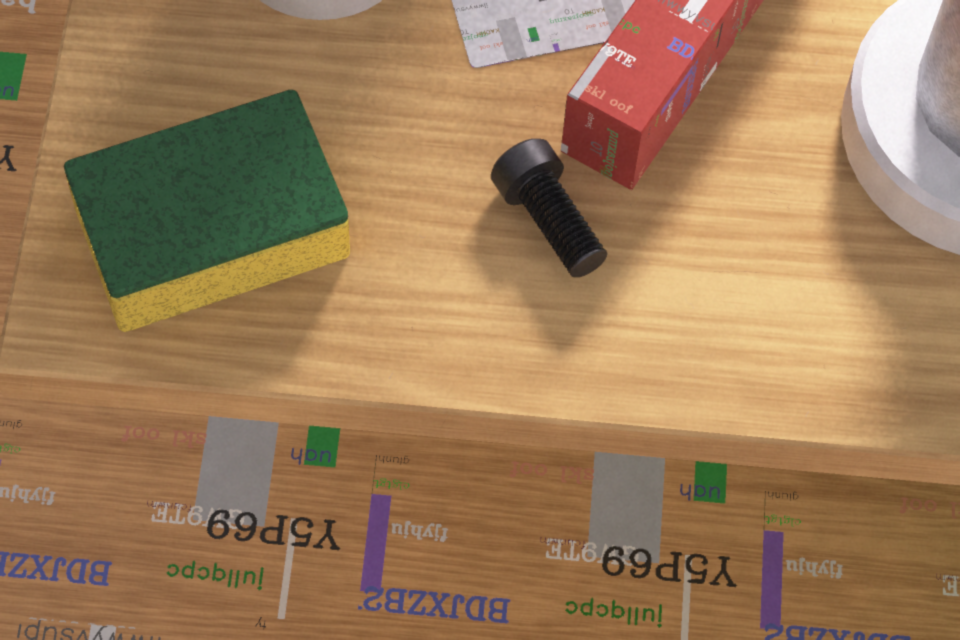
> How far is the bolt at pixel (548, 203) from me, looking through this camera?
102.0 centimeters
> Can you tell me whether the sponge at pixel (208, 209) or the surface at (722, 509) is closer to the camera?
the sponge at pixel (208, 209)
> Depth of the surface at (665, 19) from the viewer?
103.1 centimeters
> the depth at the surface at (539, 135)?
106.2 centimeters
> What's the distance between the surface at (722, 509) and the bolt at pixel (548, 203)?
76.5 centimeters
